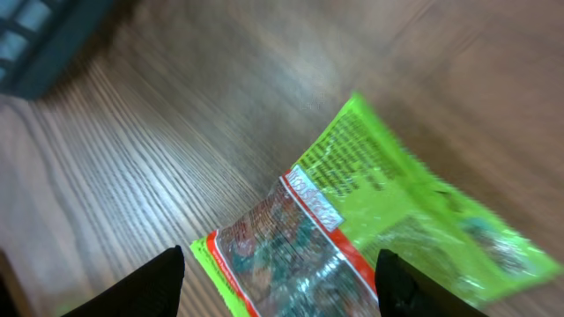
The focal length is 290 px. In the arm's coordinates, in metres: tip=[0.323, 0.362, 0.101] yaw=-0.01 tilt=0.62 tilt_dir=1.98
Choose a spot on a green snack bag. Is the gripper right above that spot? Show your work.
Green snack bag: at (359, 202)
Going straight down, the gripper lands at: (318, 232)
Offset right in the picture ≈ 0.025 m
Offset up in the picture ≈ 0.019 m
Picture right, in the arm's axes = (cos(yaw), sin(yaw)) = (cos(-0.01), sin(-0.01)) = (1.000, -0.010)
Picture up, in the arm's axes = (-sin(yaw), cos(yaw)) = (0.010, 1.000)
Move = offset right * picture right + offset up * picture up = 0.025 * (1.000, -0.010) + 0.019 * (0.010, 1.000) = (0.025, 0.019) m
Goal = tip + move = (0.323, 0.362) + (0.025, 0.019) = (0.348, 0.381) m
Distance to move = sqrt(0.025^2 + 0.019^2) = 0.031 m
Lined up (within 0.02 m)? 0.031 >= 0.02, so no
